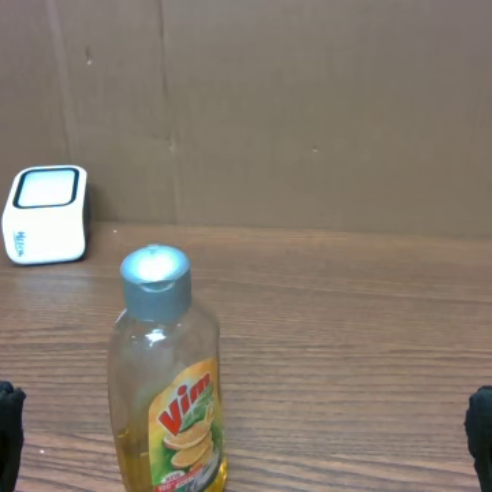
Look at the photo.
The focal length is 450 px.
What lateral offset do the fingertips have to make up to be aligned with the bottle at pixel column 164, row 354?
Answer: 1.7 in left
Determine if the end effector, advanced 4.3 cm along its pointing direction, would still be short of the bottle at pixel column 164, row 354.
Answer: yep
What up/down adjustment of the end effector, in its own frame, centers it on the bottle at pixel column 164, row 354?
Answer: 2.4 in down
